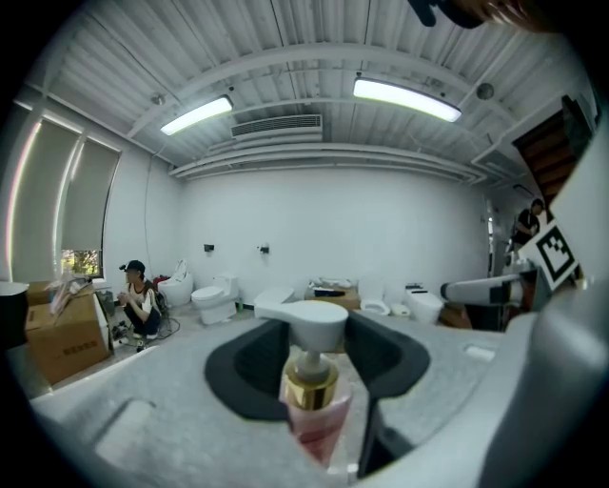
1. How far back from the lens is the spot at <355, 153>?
185.2 centimetres
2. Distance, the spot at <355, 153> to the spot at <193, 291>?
377.7 centimetres
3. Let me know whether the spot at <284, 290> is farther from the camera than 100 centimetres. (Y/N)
Y
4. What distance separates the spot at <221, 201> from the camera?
237.8 centimetres
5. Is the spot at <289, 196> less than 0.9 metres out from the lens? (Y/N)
N
